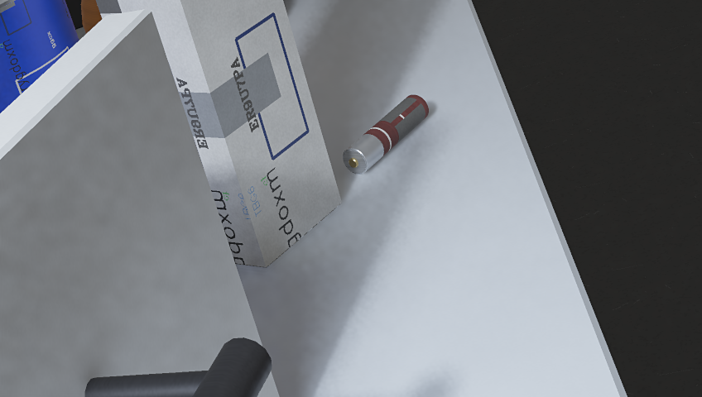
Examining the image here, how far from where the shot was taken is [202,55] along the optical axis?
452 mm

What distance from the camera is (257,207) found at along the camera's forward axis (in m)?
0.477

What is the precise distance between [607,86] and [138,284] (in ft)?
7.705

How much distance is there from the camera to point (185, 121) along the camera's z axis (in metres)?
0.351

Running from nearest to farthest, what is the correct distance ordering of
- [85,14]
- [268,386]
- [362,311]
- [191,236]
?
[191,236] → [268,386] → [362,311] → [85,14]

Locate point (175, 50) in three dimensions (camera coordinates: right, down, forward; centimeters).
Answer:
(-5.4, -4.5, 45.5)

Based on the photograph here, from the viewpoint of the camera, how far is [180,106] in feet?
1.144

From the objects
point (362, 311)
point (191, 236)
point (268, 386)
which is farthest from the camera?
point (362, 311)

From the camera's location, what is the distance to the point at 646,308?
1.940 m

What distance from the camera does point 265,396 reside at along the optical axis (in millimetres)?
377

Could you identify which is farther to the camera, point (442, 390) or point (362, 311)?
point (362, 311)

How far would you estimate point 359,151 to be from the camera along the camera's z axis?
0.524 meters

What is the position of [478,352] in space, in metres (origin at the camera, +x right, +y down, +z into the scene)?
(0.035, 0.042, 0.406)

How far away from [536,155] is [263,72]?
1988mm

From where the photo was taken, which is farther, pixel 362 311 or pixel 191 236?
pixel 362 311

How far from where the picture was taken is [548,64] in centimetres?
276.8

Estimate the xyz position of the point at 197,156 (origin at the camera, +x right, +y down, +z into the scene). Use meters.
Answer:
(-0.036, -0.010, 0.354)

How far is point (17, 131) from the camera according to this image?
0.287m

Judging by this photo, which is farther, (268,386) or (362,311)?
(362,311)

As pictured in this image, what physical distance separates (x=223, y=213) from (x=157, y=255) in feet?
0.490

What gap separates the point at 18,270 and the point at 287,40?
217 mm

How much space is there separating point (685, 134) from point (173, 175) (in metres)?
2.102

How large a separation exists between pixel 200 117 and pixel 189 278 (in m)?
0.127
